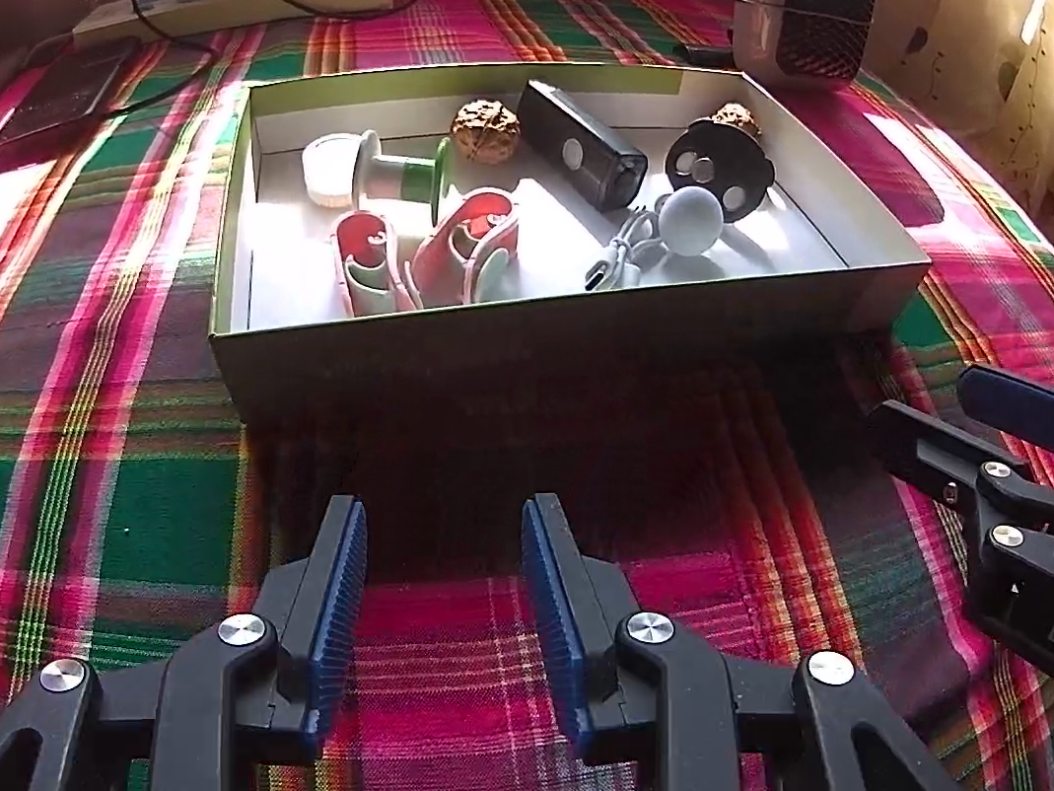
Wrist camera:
width of the walnut at pixel (487, 127): 27 millimeters
